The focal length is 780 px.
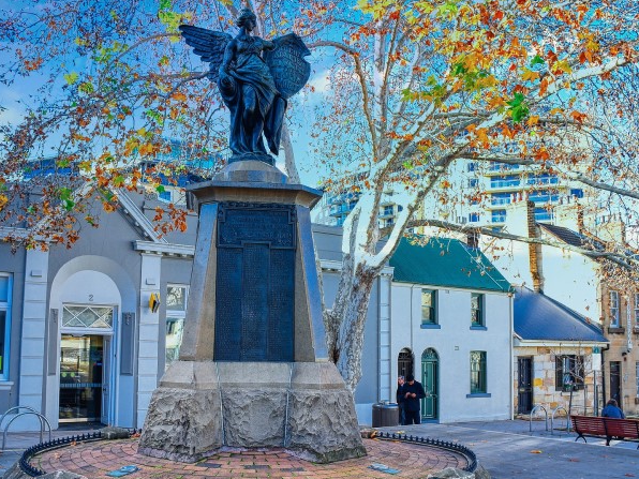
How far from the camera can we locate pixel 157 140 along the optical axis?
15.9m

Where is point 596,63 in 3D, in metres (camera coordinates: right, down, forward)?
(4.95, -3.14, 14.04)

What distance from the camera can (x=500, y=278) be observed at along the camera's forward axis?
101ft

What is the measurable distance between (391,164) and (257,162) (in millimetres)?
7113

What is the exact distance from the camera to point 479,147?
1587 centimetres

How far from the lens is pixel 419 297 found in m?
27.1

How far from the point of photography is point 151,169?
18030 mm

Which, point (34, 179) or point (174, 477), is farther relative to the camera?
point (34, 179)

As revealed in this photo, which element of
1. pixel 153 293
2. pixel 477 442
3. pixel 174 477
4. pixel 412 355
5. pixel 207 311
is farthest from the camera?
pixel 412 355

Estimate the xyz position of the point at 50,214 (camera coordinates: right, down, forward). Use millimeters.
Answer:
(-5504, -505, 15807)

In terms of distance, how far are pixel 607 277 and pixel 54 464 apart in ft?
82.1

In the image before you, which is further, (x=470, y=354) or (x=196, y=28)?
(x=470, y=354)

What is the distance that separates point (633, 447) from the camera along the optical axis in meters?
16.9

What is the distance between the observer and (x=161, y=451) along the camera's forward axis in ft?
25.9

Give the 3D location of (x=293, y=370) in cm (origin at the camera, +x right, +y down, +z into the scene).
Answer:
(-29, 143, 849)

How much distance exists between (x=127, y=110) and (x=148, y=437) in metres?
8.32

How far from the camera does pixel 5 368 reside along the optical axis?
17288 mm

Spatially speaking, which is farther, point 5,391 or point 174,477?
point 5,391

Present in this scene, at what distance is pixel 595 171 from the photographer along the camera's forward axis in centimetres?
1792

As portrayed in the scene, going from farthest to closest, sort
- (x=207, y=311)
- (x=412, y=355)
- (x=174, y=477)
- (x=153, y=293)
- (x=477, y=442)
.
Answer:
(x=412, y=355), (x=153, y=293), (x=477, y=442), (x=207, y=311), (x=174, y=477)

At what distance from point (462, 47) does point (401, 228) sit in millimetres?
4344

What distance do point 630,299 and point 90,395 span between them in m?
24.5

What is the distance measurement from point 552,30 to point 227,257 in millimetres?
9435
